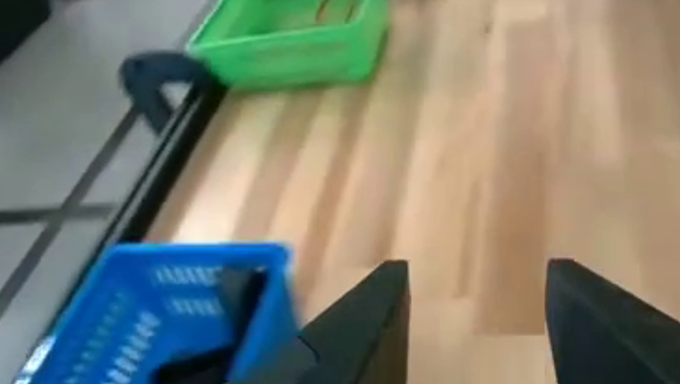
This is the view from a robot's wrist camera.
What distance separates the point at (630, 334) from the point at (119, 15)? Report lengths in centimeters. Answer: 350.3 centimeters
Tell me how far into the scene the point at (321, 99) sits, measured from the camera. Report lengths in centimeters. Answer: 48.8 centimeters
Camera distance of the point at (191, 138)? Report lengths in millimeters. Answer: 500 millimeters
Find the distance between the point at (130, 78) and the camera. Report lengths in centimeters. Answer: 55.7 centimeters
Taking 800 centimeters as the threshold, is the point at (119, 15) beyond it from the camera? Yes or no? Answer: No
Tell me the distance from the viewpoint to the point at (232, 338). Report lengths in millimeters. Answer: 306 millimeters
